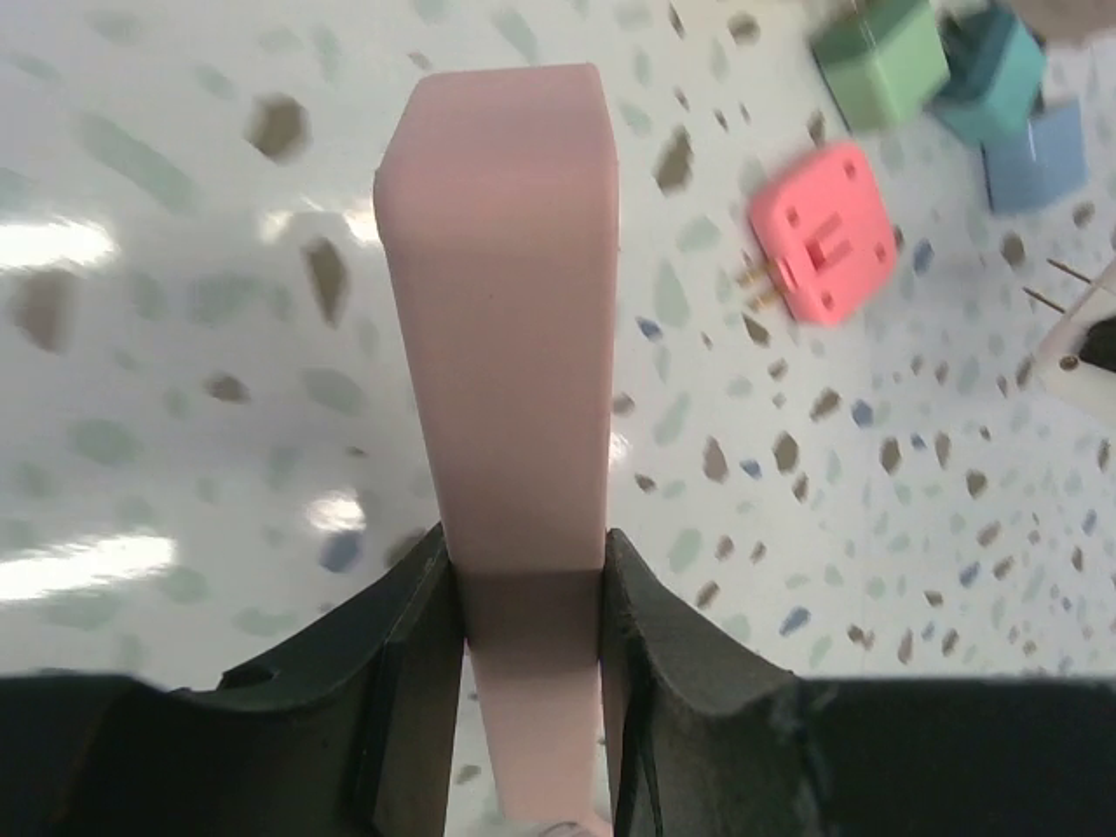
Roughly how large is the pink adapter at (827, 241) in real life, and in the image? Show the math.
Physical size ≈ 6.6 cm
Edge pixels: (799, 164), (853, 311)
Size in the image = √((853 - 799)² + (311 - 164)²) = 157 px
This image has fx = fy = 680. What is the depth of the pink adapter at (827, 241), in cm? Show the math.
Distance = focal length · physical size / size in the image = 680 · 6.6 / 157 = 28.6 cm
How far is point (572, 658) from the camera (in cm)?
13.4
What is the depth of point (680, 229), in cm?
26.6
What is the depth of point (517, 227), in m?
0.074
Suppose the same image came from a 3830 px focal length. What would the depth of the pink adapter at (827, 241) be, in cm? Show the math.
Distance = focal length · physical size / size in the image = 3830 · 6.6 / 157 = 161.0 cm
